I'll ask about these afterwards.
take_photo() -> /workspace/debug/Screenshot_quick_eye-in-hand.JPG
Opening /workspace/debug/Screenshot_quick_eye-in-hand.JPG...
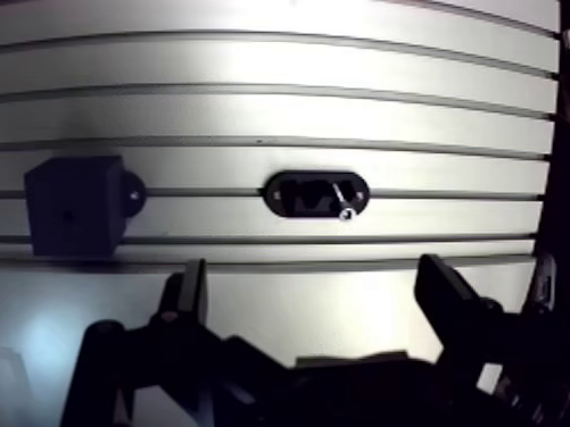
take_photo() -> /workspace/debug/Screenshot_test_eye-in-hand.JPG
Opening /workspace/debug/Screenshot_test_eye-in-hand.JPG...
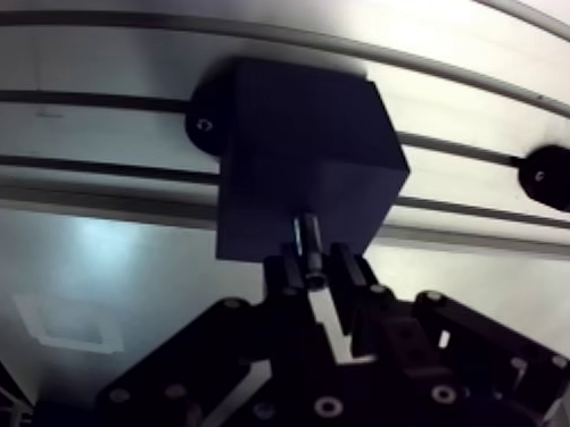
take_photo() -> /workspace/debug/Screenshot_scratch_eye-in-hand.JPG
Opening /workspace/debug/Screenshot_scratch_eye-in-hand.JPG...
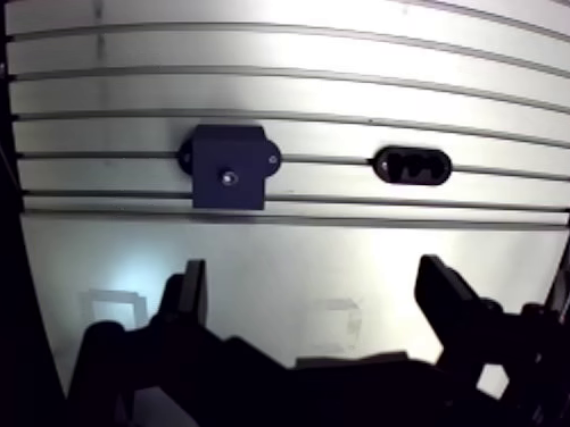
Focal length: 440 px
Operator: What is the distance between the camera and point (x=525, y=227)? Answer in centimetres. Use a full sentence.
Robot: The range from the camera to point (x=525, y=227) is 57.3 cm.
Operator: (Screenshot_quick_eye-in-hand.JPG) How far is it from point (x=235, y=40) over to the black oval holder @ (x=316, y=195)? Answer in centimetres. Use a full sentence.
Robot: The distance of point (x=235, y=40) from the black oval holder @ (x=316, y=195) is about 16.2 cm.
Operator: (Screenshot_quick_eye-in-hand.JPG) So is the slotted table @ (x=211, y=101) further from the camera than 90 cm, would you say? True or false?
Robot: false
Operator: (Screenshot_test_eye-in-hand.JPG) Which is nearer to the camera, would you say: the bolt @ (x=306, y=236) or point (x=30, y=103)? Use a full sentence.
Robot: Comparing the bolt @ (x=306, y=236) and point (x=30, y=103), the smaller distance from the camera belongs to the bolt @ (x=306, y=236).
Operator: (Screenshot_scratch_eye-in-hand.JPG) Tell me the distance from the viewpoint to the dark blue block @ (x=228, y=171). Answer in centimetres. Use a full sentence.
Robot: Seen from the camera, the dark blue block @ (x=228, y=171) lies at a depth of 43.2 cm.
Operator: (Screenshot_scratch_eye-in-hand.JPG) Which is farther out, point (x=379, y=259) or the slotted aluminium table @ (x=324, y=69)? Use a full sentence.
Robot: Between point (x=379, y=259) and the slotted aluminium table @ (x=324, y=69), the one lying at greater depth is point (x=379, y=259).
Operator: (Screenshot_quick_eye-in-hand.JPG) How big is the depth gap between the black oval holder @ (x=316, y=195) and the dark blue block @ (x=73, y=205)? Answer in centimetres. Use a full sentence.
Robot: The extra depth of the black oval holder @ (x=316, y=195) over the dark blue block @ (x=73, y=205) is 7.7 cm.
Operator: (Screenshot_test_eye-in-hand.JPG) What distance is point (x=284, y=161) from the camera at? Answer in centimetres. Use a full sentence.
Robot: Along the camera's viewing axis, point (x=284, y=161) is 17.3 cm out.
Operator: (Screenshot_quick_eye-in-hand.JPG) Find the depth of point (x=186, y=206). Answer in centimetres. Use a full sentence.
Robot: Measured from the camera, point (x=186, y=206) is 41.5 cm away.
